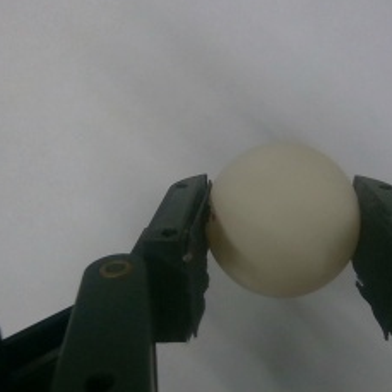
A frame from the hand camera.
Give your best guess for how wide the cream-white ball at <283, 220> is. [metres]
0.036 metres.
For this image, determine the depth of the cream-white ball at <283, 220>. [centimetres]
8.7 centimetres.
